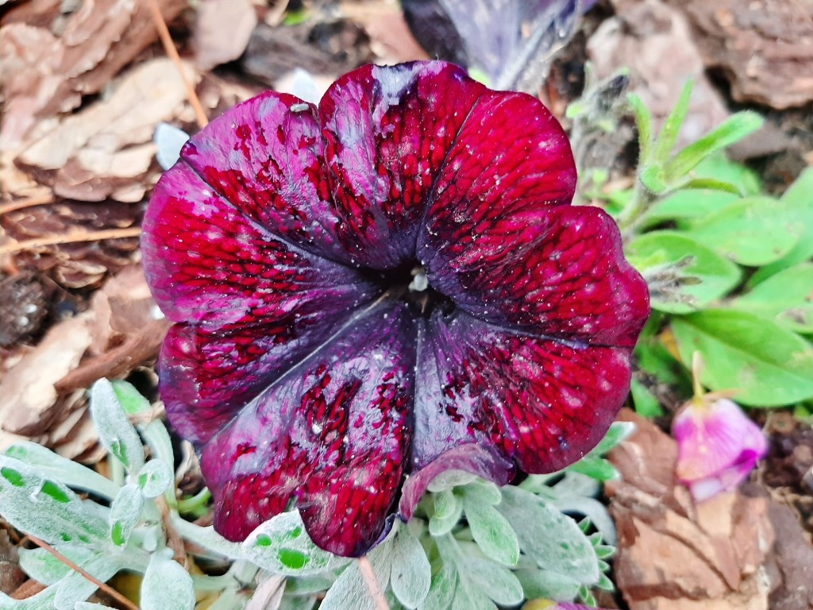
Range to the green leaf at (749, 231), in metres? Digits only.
0.209

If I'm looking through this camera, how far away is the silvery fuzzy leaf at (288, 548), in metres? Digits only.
0.152

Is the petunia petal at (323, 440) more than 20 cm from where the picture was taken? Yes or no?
no

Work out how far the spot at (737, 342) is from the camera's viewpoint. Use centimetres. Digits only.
20.6

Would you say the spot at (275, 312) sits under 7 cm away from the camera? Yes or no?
no

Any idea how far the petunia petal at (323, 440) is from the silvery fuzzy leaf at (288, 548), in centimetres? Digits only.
1.7

